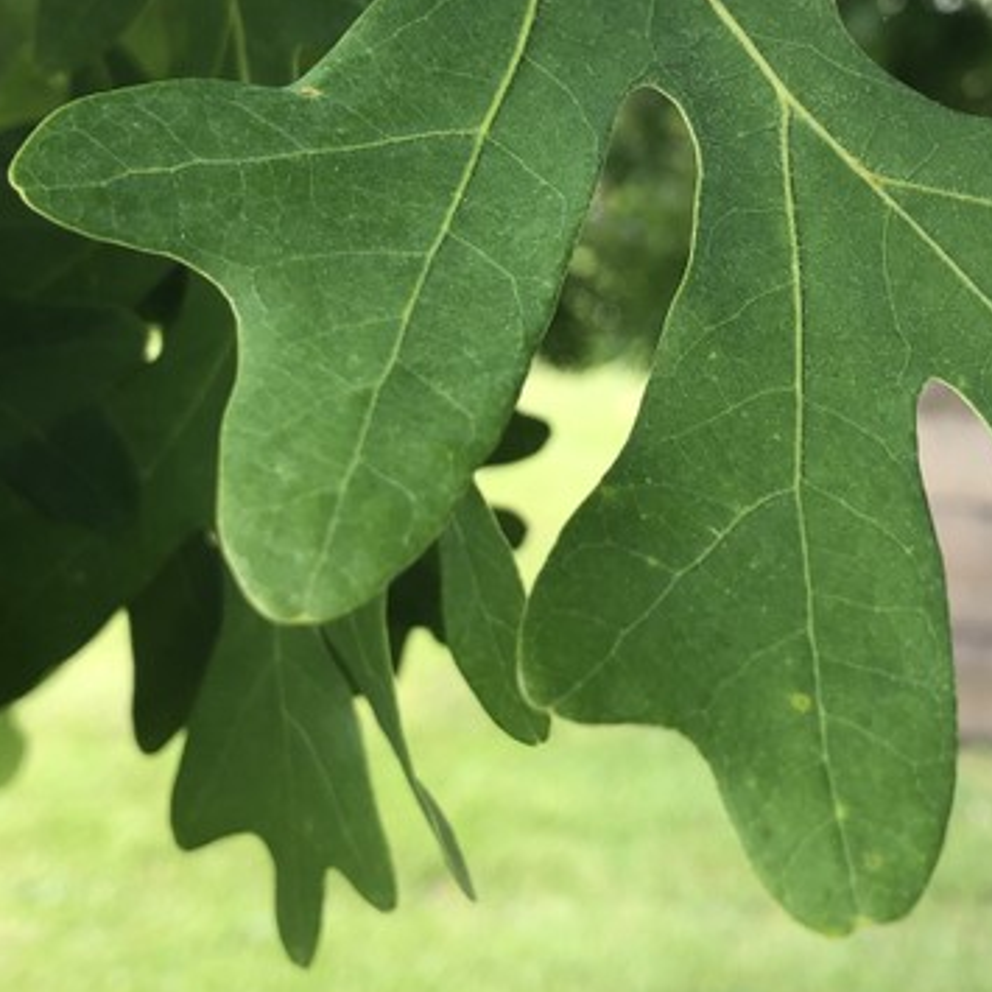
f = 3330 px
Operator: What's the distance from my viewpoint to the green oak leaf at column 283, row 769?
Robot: 62.6 centimetres
